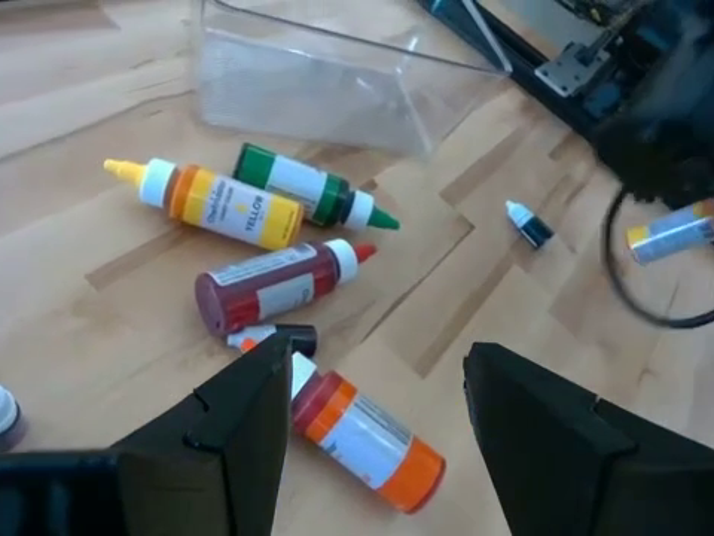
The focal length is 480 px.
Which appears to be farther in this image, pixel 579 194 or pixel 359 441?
pixel 579 194

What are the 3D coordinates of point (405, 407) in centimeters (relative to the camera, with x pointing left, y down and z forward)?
(-3.1, 9.1, 31.4)

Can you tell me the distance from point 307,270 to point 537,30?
0.75m

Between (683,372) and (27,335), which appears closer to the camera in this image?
(27,335)

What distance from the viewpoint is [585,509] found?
6.5 centimetres

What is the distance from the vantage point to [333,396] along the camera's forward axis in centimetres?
25.3

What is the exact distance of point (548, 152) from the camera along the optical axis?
0.60 meters

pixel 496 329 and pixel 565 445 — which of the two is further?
pixel 496 329

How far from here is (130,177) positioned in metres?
0.30

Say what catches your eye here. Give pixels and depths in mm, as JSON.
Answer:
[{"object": "held bottle", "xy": [677, 231], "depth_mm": 350}]

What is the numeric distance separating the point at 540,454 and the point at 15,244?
29.8 cm

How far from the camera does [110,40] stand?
1.288ft

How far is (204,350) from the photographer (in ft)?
0.92

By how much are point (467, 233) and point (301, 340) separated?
22.3 centimetres

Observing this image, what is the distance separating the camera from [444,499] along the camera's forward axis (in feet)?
0.96

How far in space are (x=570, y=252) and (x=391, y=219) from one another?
22.4cm

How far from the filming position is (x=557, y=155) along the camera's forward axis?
0.60m

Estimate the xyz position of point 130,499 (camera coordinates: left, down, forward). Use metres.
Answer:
(0.017, 0.017, 0.035)
